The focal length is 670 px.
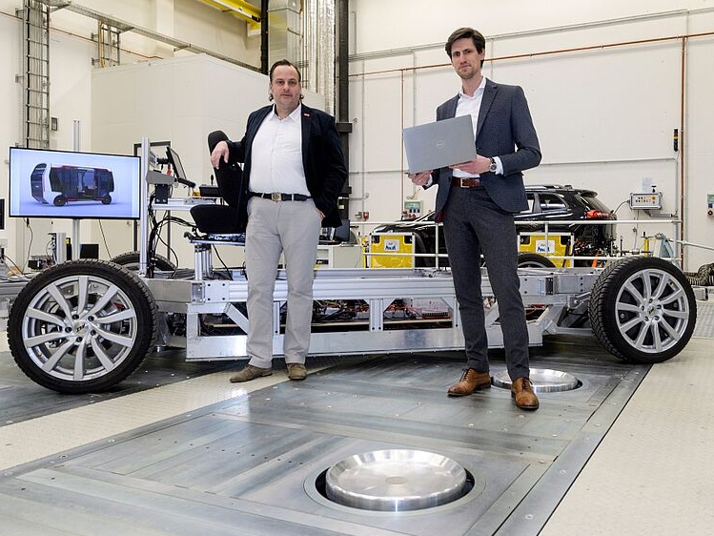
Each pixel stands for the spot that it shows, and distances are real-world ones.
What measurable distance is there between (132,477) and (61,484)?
19 centimetres

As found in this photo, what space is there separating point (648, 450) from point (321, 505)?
1109mm

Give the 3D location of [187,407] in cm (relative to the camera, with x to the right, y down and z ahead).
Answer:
(-70, 58, 277)

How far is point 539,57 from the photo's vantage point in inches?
499

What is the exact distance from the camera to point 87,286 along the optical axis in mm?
3070

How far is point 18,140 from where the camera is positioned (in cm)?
1011

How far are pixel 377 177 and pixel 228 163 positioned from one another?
10.9 meters

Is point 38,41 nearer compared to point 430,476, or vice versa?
point 430,476

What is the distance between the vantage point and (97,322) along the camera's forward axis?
120 inches

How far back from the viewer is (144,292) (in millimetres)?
3081

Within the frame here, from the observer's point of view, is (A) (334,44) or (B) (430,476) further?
(A) (334,44)

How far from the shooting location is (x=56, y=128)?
1068 cm

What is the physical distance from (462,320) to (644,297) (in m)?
1.28

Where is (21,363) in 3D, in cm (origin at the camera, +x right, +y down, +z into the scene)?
(-147, 42, 296)

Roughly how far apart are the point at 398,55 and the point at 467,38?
1185 cm

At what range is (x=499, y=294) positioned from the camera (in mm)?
2779

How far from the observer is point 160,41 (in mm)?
12670

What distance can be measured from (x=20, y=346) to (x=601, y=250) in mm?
7050

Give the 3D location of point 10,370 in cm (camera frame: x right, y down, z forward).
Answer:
(-184, 54, 360)

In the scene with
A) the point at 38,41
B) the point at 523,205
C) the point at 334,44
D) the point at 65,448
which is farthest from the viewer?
the point at 334,44

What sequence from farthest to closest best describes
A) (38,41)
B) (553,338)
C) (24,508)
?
(38,41) → (553,338) → (24,508)

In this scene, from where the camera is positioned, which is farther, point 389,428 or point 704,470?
point 389,428

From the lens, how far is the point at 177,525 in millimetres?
1599
